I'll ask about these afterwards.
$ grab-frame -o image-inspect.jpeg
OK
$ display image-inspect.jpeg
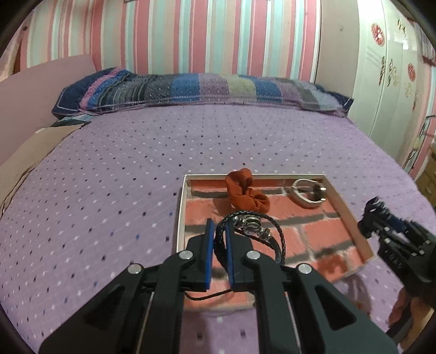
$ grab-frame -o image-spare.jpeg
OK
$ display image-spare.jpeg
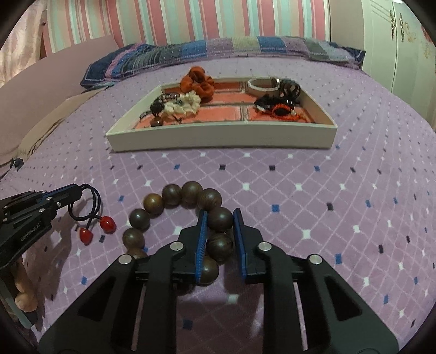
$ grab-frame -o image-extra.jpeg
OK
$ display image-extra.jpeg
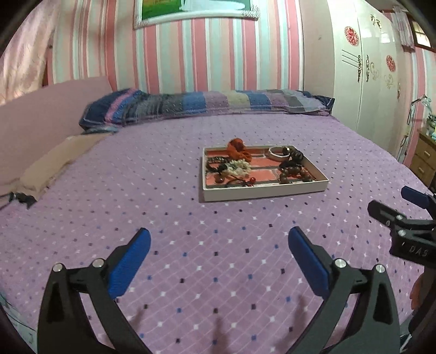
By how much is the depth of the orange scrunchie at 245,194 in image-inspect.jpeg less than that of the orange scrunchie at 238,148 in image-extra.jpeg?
244 mm
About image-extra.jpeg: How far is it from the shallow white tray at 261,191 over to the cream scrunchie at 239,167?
127 mm
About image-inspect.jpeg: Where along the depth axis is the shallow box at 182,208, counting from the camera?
272 mm
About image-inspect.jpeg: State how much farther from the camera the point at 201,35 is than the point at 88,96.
263 mm
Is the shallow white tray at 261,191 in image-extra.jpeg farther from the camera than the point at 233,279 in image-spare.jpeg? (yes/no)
yes
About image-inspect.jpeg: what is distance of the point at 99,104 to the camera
785 mm
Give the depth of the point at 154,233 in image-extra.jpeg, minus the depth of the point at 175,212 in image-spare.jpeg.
153 mm
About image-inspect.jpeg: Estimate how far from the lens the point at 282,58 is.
1195 mm
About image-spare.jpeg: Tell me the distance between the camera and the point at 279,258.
64 mm
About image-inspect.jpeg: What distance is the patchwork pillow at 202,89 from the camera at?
835 mm
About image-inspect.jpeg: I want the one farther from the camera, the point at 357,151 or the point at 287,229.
the point at 357,151
